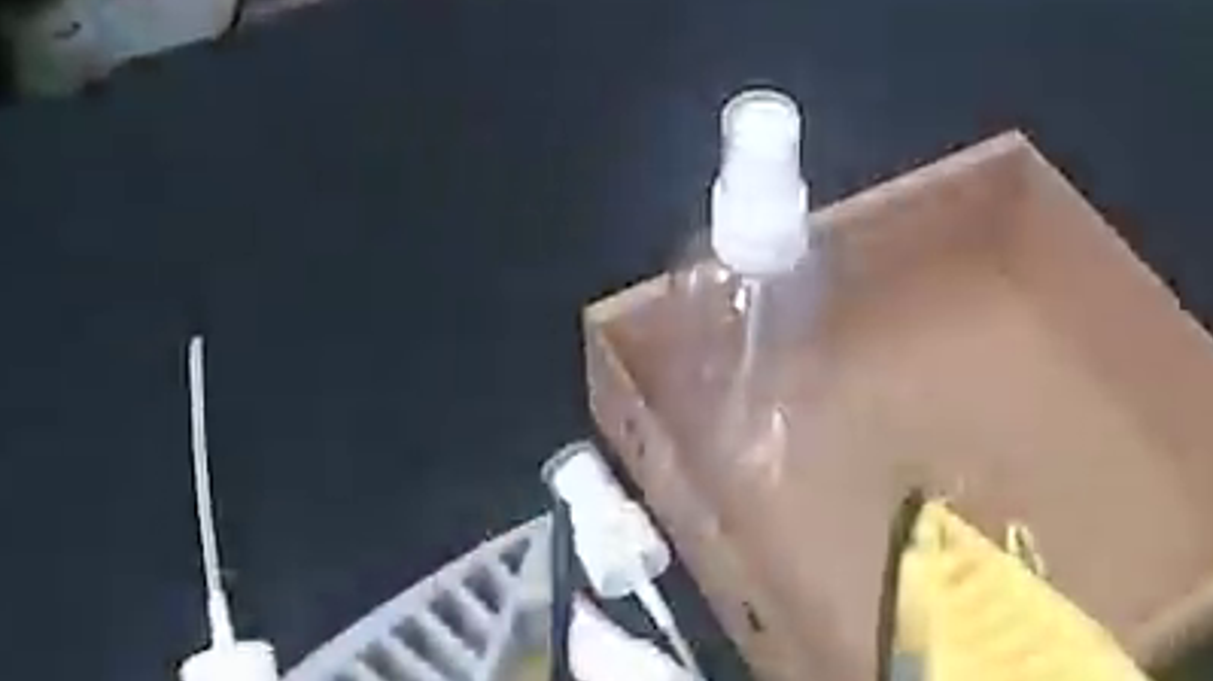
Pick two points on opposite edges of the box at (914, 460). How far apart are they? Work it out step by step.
Physical span ≈ 16.7 cm
Edges: (702, 592), (1176, 299)
Apparent span = √((1176 − 702)² + (592 − 299)²) = 557 px
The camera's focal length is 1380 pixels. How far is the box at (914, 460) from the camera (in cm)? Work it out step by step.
Distance = focal length × physical span ÷ apparent span = 1380 × 16.7 ÷ 557 = 41.4 cm
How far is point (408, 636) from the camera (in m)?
0.105
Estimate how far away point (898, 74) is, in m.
0.525
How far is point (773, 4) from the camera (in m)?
0.540
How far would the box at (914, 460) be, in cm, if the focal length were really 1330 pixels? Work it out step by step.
Distance = focal length × physical span ÷ apparent span = 1330 × 16.7 ÷ 557 = 39.9 cm
